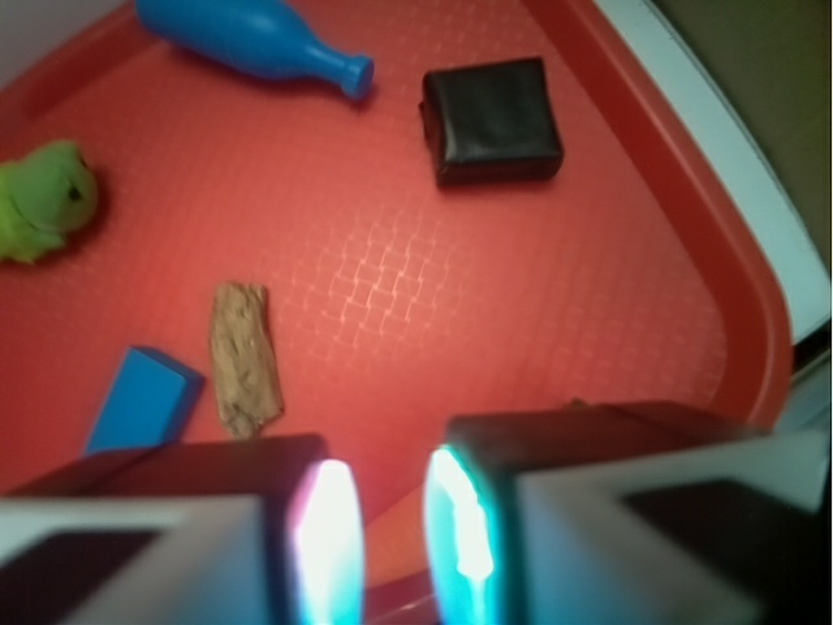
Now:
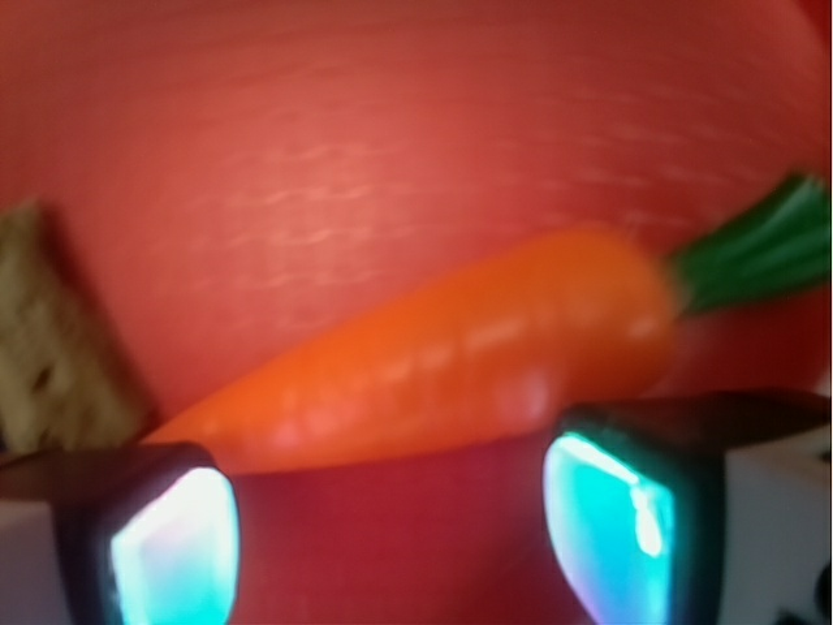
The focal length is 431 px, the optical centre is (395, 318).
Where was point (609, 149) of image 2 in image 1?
[545, 365]
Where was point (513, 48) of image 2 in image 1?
[515, 301]
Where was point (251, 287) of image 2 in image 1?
[352, 367]
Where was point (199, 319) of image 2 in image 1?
[320, 372]
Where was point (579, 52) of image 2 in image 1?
[547, 314]
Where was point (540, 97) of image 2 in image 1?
[520, 329]
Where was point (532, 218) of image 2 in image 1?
[496, 385]
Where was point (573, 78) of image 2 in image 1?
[539, 325]
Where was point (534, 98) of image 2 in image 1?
[517, 328]
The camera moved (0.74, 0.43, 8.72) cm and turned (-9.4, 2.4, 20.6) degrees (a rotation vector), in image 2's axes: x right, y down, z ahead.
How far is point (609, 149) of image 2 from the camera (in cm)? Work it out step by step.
Same point in image 1: (545, 365)
Lens distortion: small
With the camera's turn undone = (545, 365) rotated by (9.4, -2.4, -20.6) degrees = (520, 243)
Disparity in y = 243 - 149 = 94 px
Pixels from centre = 243 - 318 = -75 px
Depth = (focal length * move down - pixels from centre * move ahead) / disparity = (431 * 0.43 - (-75) * 8.72) / 94 = (185.33 - (-654)) / 94 = 839.33 / 94 = 8.9 cm
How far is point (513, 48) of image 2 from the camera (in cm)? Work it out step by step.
Same point in image 1: (515, 301)
Lens distortion: too large to triangulate
Depth ~ 8.3 cm
